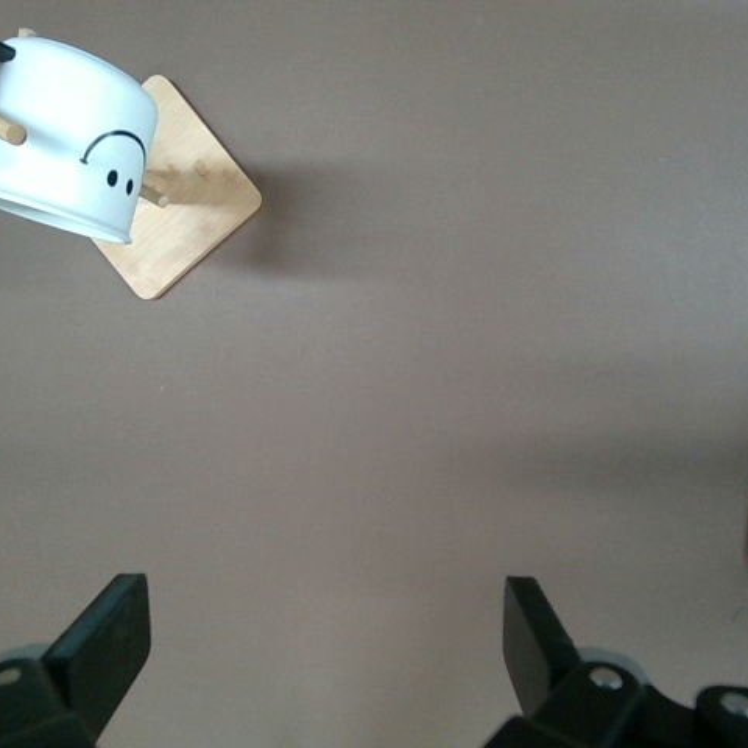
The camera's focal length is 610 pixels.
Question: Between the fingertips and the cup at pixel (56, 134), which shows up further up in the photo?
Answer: the cup at pixel (56, 134)

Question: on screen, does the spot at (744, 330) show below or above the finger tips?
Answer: above

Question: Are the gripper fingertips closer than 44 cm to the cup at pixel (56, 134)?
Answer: yep

